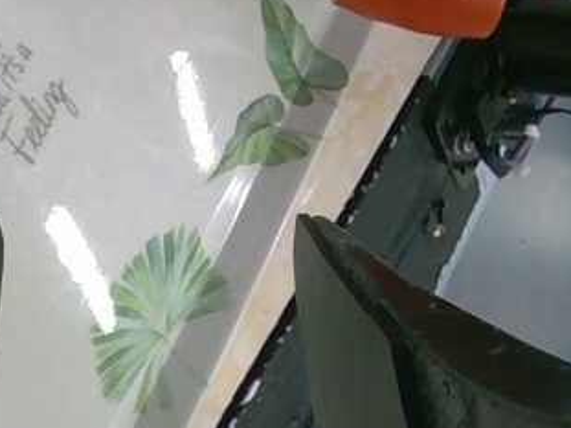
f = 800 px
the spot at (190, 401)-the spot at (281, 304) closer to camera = The spot at (190, 401)
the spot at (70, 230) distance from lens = 25.9 cm
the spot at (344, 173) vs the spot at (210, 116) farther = The spot at (344, 173)
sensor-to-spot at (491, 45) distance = 50.2 cm
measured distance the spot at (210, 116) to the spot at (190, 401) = 11.1 cm
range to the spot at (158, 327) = 31.0 cm
